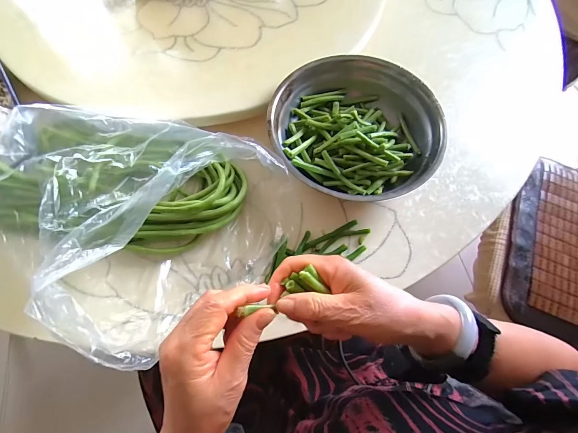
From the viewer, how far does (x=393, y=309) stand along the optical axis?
234mm

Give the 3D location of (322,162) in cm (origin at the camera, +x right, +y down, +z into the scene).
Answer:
(4.3, -7.1, 39.5)

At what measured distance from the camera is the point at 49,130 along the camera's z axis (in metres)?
0.407

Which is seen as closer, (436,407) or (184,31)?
(436,407)

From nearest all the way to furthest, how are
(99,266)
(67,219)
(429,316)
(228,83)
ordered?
(429,316) < (67,219) < (99,266) < (228,83)

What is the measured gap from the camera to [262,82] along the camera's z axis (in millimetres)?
427

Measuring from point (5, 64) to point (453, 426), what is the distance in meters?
0.702

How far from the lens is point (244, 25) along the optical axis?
1.553 feet

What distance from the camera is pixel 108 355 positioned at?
273 mm

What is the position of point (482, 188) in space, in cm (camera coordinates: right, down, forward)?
(26.4, -3.8, 41.2)

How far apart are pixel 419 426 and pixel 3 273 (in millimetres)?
473

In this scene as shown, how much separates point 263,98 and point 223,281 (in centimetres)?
25.1

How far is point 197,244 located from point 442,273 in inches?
38.80

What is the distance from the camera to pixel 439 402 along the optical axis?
0.265m

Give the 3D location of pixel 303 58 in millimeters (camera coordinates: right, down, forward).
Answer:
(21, -231, 442)

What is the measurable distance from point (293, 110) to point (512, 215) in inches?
22.97

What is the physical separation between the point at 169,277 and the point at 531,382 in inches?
15.21

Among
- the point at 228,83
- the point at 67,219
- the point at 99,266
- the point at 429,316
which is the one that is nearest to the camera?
the point at 429,316

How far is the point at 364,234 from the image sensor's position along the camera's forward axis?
1.274ft

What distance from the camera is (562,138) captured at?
1033mm

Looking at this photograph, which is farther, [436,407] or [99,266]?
[99,266]

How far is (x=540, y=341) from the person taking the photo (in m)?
0.296

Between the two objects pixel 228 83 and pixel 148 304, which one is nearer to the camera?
pixel 148 304
